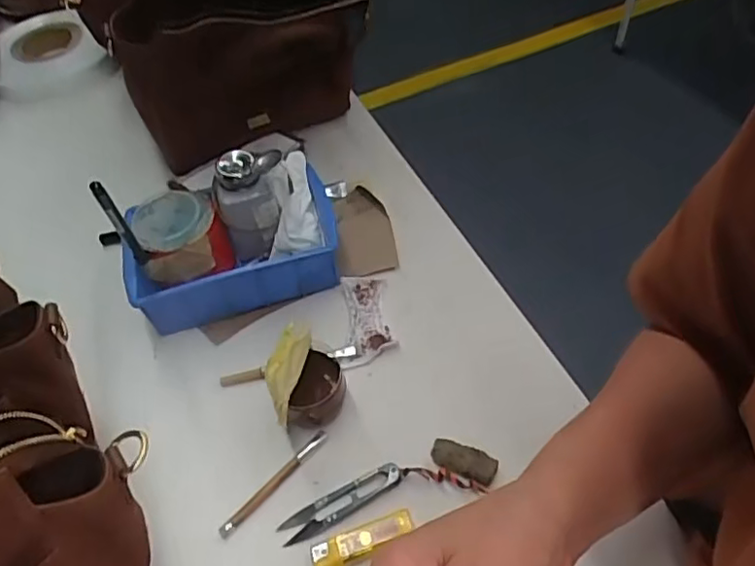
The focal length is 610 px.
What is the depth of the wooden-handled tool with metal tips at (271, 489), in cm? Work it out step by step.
Edge pixels: (220, 535), (326, 433)
Real size: about 11.8 cm
Apparent size = sqrt((326 - 220)^2 + (535 - 433)^2) = 147 px
Distance from the camera = focal length * real size / apparent size = 610 * 11.8 / 147 = 49.0 cm
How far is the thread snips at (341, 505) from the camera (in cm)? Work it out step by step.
Edge pixels: (283, 545), (404, 474)
Real size: about 11.0 cm
Apparent size = sqrt((404 - 283)^2 + (545 - 474)^2) = 140 px
Distance from the camera = focal length * real size / apparent size = 610 * 11.0 / 140 = 47.9 cm
